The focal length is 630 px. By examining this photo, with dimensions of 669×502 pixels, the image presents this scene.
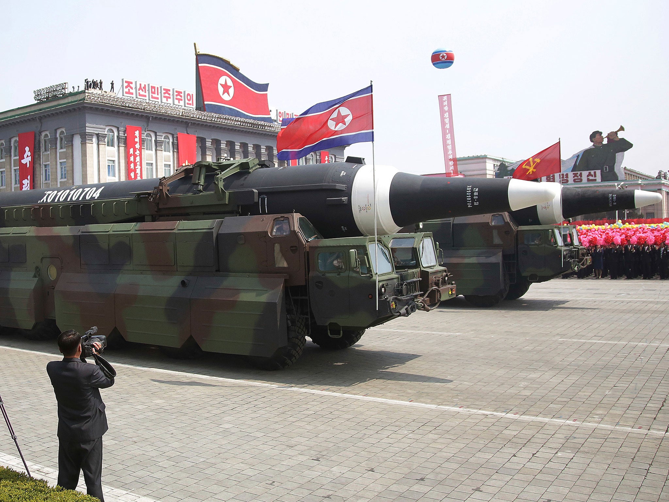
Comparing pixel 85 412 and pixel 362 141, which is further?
pixel 362 141

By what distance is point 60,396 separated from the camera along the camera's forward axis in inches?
172

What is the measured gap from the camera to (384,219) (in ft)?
31.1

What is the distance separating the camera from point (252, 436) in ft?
21.4

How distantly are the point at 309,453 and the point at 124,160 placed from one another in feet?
138

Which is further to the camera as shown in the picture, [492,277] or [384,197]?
[492,277]

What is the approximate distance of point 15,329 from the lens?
13.3 m

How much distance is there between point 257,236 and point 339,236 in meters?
1.35

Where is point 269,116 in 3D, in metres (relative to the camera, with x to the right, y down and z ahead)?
(-5.05, -10.52, 49.09)

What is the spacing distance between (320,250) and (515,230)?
8631 mm

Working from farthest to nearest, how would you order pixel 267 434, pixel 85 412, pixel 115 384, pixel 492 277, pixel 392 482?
pixel 492 277, pixel 115 384, pixel 267 434, pixel 392 482, pixel 85 412

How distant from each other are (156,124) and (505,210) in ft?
137

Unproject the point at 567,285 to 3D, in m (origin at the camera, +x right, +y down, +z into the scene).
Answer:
(8.23, 1.23, 22.11)

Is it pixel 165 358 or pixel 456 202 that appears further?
pixel 165 358

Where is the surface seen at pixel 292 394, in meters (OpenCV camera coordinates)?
(-0.55, 1.88, 8.22)

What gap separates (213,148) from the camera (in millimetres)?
52031

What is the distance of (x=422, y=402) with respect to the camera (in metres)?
7.73

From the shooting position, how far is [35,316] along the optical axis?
462 inches

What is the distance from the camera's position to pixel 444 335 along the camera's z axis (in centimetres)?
1238

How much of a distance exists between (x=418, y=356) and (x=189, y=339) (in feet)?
12.4

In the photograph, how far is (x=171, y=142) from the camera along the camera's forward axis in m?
48.1

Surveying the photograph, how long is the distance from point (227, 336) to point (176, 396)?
4.54 ft

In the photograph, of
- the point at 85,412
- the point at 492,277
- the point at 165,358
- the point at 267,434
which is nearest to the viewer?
the point at 85,412
